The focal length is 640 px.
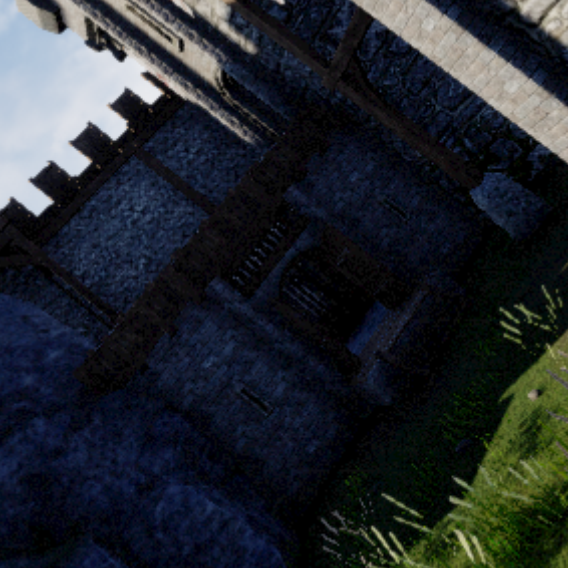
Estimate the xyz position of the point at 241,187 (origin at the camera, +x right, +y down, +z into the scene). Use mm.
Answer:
(-1063, -2491, 15986)

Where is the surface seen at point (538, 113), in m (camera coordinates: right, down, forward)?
(3.72, -2.51, 9.09)

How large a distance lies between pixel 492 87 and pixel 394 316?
7352 mm

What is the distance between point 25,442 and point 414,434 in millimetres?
7764

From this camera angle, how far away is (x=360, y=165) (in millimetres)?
16741

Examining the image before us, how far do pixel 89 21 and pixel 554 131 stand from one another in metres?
17.4

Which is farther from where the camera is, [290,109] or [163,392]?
[290,109]

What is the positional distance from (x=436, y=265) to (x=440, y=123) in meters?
3.63

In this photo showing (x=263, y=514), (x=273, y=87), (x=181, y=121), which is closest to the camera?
(x=263, y=514)

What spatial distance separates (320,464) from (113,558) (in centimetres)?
487

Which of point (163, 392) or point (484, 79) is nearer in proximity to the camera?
point (484, 79)

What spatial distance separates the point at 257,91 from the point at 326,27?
9.84ft

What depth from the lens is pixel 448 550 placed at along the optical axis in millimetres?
8175

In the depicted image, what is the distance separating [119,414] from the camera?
46.4 ft

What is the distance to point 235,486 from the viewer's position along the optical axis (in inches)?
557

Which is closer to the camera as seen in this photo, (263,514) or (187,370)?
(263,514)

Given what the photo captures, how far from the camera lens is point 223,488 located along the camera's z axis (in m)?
13.9

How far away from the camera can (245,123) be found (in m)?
20.4

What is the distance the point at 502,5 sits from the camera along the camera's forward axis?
27.9ft

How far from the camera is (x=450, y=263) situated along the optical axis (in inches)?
655

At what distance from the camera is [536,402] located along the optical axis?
28.0 ft

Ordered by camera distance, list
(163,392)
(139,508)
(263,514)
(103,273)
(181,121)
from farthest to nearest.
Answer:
(181,121) → (103,273) → (163,392) → (263,514) → (139,508)

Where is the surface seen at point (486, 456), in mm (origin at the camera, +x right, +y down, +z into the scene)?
(2671, 2207, 8834)
